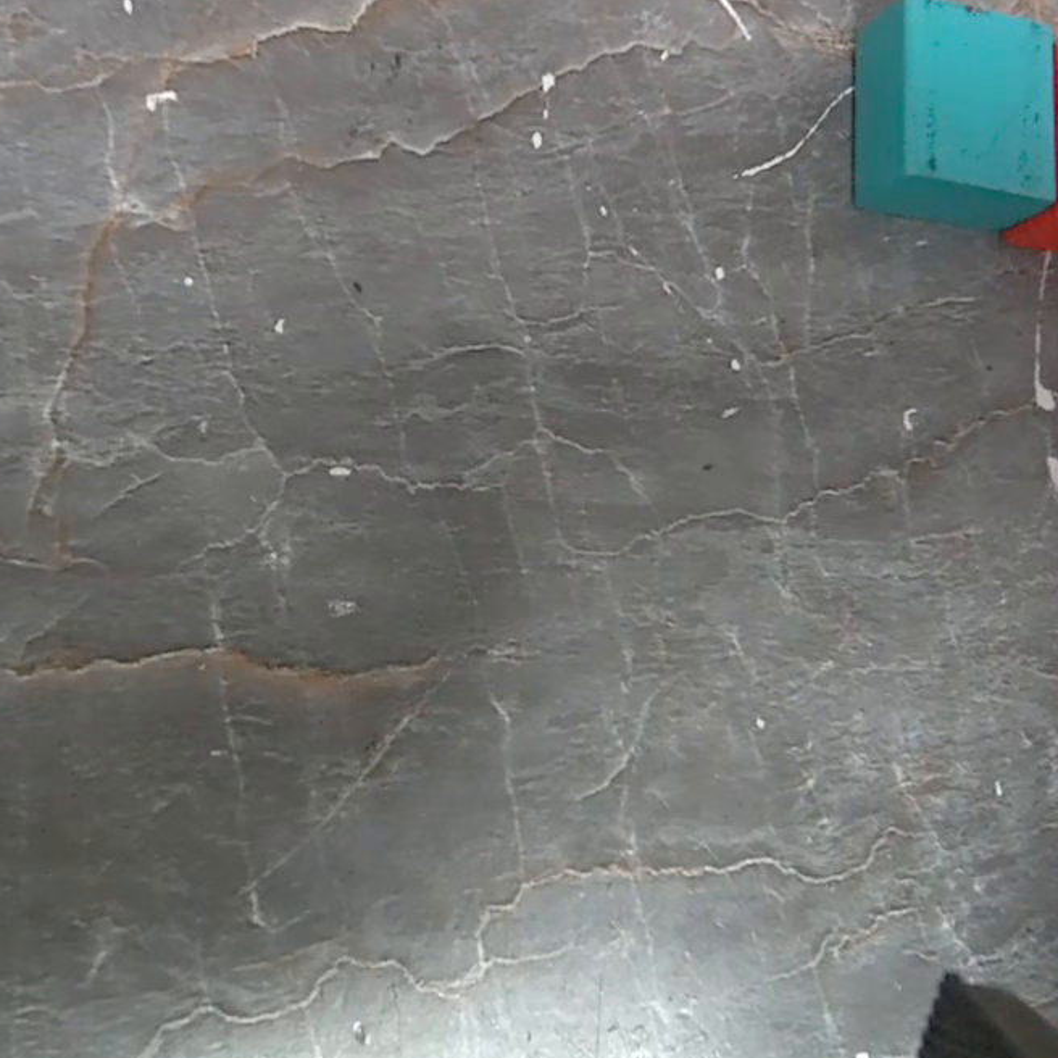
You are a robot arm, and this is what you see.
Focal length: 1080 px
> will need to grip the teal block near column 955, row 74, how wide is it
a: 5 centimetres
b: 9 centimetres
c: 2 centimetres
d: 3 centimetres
d
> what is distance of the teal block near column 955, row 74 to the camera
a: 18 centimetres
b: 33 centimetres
a
